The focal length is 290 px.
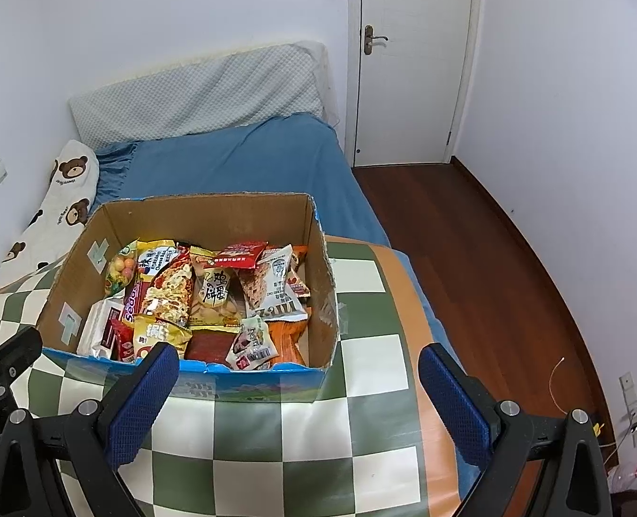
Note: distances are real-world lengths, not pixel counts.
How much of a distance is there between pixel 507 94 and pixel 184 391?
2.122 m

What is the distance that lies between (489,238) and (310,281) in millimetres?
1693

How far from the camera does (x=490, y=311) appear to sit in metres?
1.304

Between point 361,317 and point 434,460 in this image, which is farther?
point 361,317

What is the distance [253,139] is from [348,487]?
147.1cm

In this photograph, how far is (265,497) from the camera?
0.241 metres

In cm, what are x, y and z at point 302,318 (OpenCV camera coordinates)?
(-1.9, 7.4, 35.3)

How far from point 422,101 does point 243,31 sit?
1.274 m

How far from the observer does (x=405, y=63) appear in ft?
4.968

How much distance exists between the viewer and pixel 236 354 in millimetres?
314

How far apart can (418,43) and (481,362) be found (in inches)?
73.42

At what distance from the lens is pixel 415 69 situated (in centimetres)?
155.4

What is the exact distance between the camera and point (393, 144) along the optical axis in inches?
78.95

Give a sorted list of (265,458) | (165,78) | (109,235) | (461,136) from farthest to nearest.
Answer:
(461,136)
(165,78)
(109,235)
(265,458)

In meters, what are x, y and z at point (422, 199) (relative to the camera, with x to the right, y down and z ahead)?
(0.707, -0.403, 1.868)

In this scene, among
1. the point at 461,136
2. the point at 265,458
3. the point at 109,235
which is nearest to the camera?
the point at 265,458

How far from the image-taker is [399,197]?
1864 mm

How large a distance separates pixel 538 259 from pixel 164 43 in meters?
2.566

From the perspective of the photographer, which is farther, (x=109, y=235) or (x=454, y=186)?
(x=454, y=186)

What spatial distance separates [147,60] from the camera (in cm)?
116.5

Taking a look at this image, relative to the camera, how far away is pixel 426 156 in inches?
83.98

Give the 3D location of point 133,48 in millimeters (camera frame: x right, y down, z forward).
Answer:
(-1022, -1212, 1078)

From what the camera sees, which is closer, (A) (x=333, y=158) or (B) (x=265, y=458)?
(B) (x=265, y=458)
